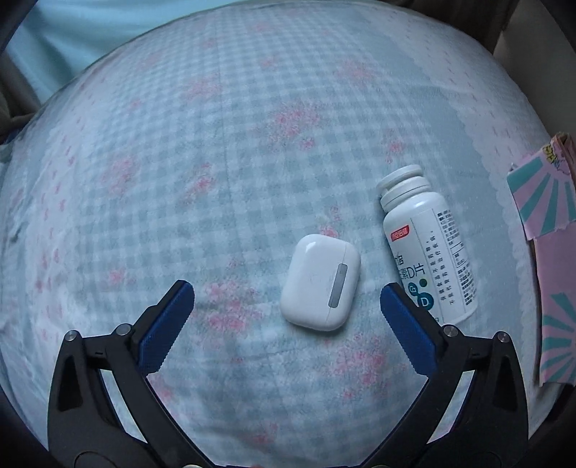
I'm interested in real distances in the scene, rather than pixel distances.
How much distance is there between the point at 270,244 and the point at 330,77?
0.184m

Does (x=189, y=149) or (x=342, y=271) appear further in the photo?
(x=189, y=149)

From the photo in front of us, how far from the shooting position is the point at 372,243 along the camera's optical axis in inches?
5.97

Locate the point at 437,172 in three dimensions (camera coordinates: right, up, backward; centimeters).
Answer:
(13.7, 4.5, -16.7)

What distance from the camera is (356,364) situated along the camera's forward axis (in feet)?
0.411

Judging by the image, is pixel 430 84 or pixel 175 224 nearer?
pixel 175 224

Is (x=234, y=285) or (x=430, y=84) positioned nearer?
(x=234, y=285)

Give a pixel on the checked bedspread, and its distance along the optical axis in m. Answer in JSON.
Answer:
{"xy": [216, 162], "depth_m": 0.168}

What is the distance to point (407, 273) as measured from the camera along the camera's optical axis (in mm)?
124

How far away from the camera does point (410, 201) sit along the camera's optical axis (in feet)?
0.407

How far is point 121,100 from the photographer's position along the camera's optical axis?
20.0 centimetres

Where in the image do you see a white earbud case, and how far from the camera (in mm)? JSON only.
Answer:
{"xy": [320, 282], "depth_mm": 132}

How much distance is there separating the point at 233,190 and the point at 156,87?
0.190 m

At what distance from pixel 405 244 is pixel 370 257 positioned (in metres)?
0.031

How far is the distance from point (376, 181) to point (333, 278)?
3.37 inches

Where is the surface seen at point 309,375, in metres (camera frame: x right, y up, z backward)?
(0.014, -0.105, -0.124)

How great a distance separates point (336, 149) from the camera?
0.563 feet

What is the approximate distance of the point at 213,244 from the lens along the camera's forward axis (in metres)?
0.150

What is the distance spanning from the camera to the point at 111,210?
0.511 ft

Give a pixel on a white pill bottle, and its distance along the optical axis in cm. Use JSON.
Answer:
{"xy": [428, 248], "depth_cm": 11.2}
